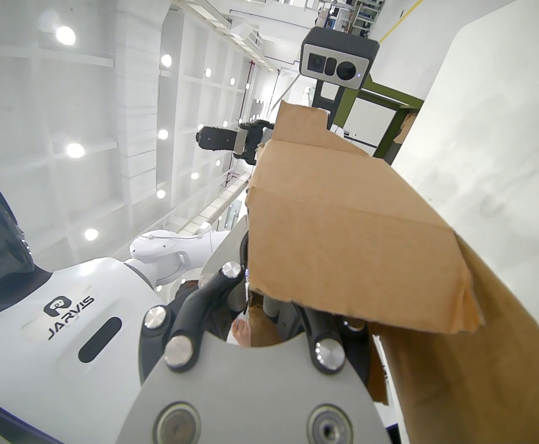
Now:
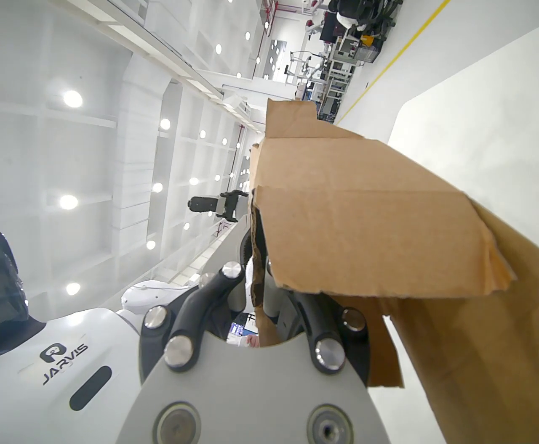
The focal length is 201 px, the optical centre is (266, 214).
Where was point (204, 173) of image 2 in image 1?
[211, 119]
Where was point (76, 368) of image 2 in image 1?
[82, 321]
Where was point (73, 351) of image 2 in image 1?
[78, 304]
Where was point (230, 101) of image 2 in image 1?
[239, 31]
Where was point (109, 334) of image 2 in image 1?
[116, 286]
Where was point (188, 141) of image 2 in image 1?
[192, 80]
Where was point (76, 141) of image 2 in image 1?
[73, 83]
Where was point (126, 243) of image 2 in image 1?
[137, 191]
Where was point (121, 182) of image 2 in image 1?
[125, 128]
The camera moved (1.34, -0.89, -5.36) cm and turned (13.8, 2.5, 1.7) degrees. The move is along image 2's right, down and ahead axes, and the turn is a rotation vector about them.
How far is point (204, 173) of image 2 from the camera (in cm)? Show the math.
Match in image 1: (211, 119)
Lens distortion: small
Without the rotation = (211, 119) rotated by (-13.8, -2.5, -1.7) degrees = (204, 174)
Disparity in y = 174 − 173 = 1 px, too small to triangulate
Depth by eye ≈ 575.9 cm
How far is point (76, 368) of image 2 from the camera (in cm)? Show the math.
Match in image 1: (82, 321)
Lens distortion: too large to triangulate
Depth by eye ≈ 25.9 cm
